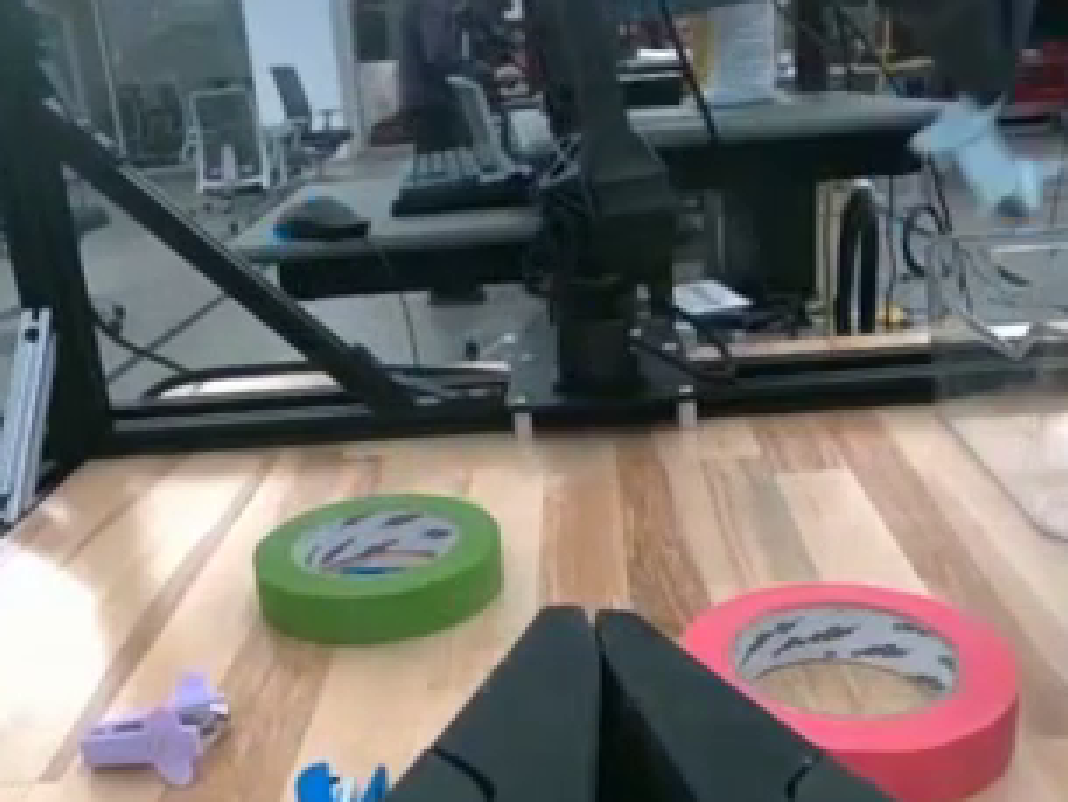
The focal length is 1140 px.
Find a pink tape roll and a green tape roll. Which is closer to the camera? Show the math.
Pink tape roll: pixel (929, 754), depth ≈ 36.0 cm
Green tape roll: pixel (379, 572), depth ≈ 52.1 cm
Depths: 36.0 < 52.1
Closer: pink tape roll
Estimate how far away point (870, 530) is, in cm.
56.7
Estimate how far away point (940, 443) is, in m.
0.663
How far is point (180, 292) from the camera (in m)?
4.471
